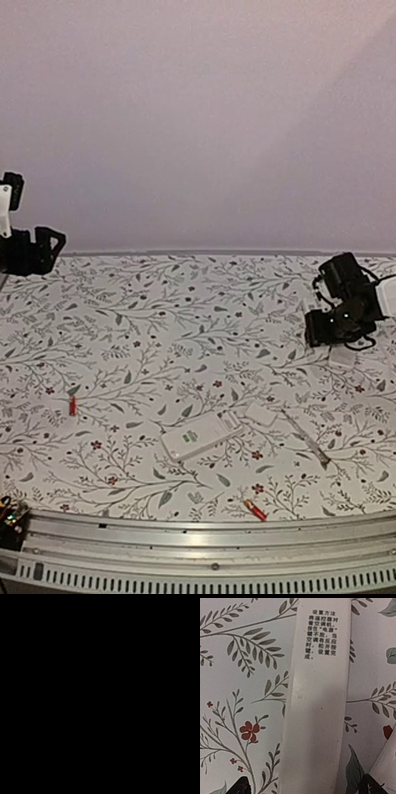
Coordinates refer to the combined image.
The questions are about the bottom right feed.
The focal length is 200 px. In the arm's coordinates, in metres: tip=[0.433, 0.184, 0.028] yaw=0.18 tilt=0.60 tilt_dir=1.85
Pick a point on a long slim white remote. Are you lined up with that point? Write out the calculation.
Long slim white remote: at (316, 683)
Where the gripper would land if it went straight down: (304, 785)
Gap right in the image ~ 0.007 m
Gap up in the image ~ 0.051 m
Image right, in the arm's axes = (cos(yaw), sin(yaw)) = (cos(0.18), sin(0.18)) = (0.984, 0.179)
Image up, in the arm's axes = (-sin(yaw), cos(yaw)) = (-0.179, 0.984)
Move = gap right * image right + gap up * image up = 0.007 * (0.984, 0.179) + 0.051 * (-0.179, 0.984) = (-0.002, 0.051) m
New position = tip + move = (0.433, 0.184) + (-0.002, 0.051) = (0.431, 0.235) m
Distance to move = sqrt((-0.002)**2 + 0.051**2) = 0.051 m
Lined up (within 0.02 m)? 0.051 >= 0.02, so no
